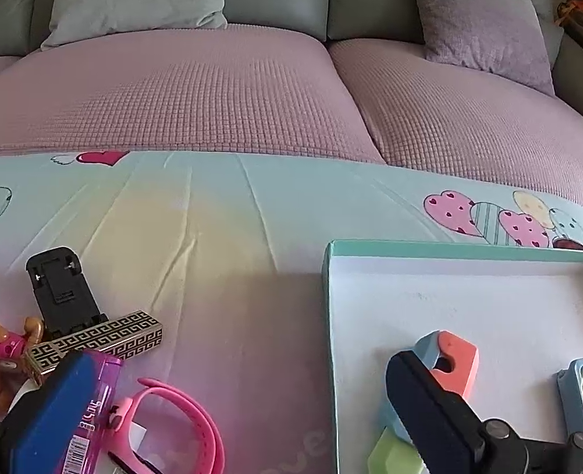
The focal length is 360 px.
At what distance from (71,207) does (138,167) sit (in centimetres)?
7.2

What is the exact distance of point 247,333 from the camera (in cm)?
20.3

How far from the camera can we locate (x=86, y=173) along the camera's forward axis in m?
0.28

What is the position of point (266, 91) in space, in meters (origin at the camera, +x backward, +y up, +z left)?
(-0.440, 0.189, 0.028)

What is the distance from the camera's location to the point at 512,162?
0.42m

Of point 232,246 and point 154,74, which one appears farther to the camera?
point 154,74

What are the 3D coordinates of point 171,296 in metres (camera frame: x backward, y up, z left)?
(-0.213, -0.037, 0.075)

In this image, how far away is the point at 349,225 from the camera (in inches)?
10.76

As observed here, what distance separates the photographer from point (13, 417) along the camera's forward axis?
5.9 cm

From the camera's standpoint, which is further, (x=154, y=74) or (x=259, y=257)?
(x=154, y=74)

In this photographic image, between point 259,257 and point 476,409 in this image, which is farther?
point 259,257

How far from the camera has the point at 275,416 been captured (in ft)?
0.56

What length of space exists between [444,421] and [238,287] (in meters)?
0.17

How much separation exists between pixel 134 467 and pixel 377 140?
17.15 inches

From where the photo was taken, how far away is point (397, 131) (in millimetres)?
446

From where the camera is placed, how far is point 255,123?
387mm

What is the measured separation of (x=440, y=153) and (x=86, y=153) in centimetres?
40.7
